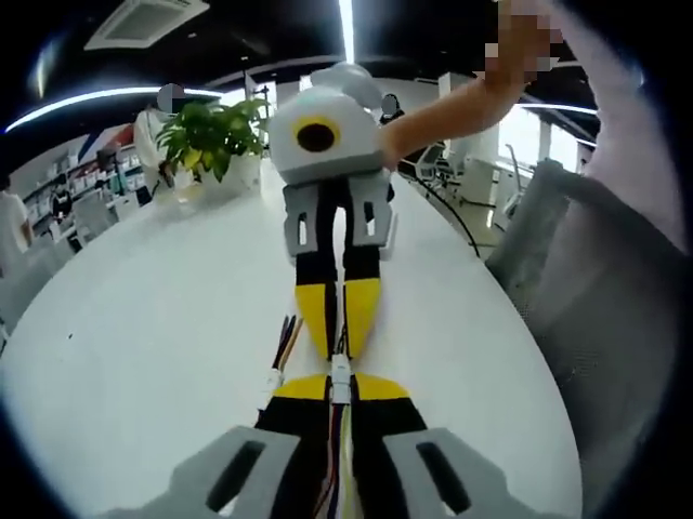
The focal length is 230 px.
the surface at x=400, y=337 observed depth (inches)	7.2
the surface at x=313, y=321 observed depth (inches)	5.5
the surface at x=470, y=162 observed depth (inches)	116.4
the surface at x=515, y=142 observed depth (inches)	115.6
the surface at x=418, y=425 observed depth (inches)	2.4
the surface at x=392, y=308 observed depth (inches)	8.4
